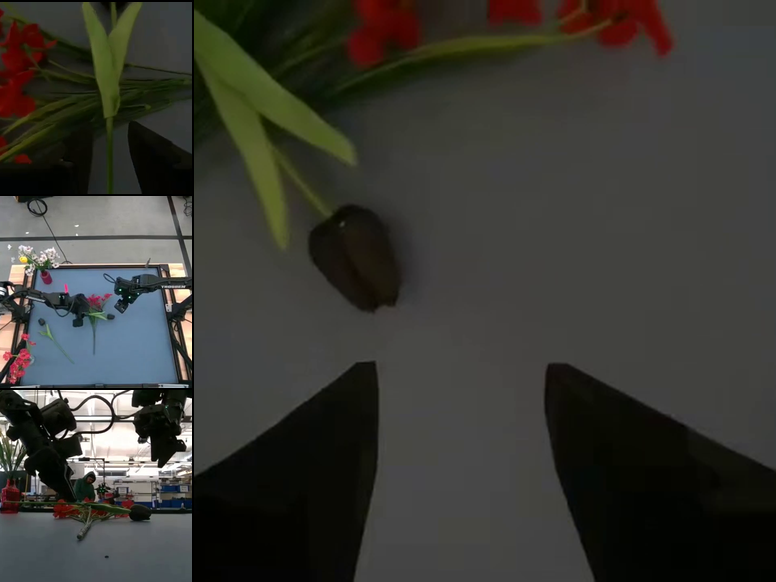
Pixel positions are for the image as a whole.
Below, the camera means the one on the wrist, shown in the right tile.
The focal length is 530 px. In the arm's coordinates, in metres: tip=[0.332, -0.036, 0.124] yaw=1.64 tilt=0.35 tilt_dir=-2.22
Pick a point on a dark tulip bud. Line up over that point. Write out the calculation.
Dark tulip bud: pixel (356, 256)
Going straight down, the gripper lands at: (518, 298)
Offset right in the picture: about -0.064 m
Offset up in the picture: about 0.019 m
Picture right, in the arm's axes = (cos(yaw), sin(yaw)) = (cos(1.64), sin(1.64)) = (-0.069, 0.998)
Picture up, in the arm's axes = (-sin(yaw), cos(yaw)) = (-0.998, -0.069)
Move = offset right * picture right + offset up * picture up = -0.064 * (-0.069, 0.998) + 0.019 * (-0.998, -0.069) = (-0.015, -0.065) m
New position = tip + move = (0.332, -0.036) + (-0.015, -0.065) = (0.317, -0.101) m
Distance to move = sqrt((-0.015)^2 + (-0.065)^2) = 0.067 m
Already lined up (within 0.02 m)? 0.067 >= 0.02, so no
